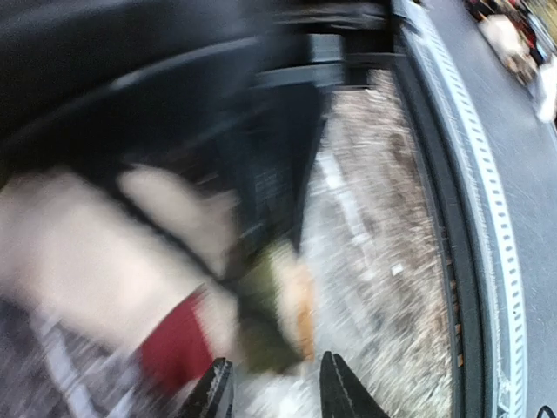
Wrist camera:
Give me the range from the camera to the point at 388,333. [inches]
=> ~6.1 in
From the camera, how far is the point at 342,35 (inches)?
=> ~3.2 in
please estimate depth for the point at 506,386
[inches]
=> ~6.7 in
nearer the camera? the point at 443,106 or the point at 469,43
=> the point at 443,106
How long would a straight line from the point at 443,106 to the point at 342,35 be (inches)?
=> ~8.3 in
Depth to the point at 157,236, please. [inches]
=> ~5.2 in
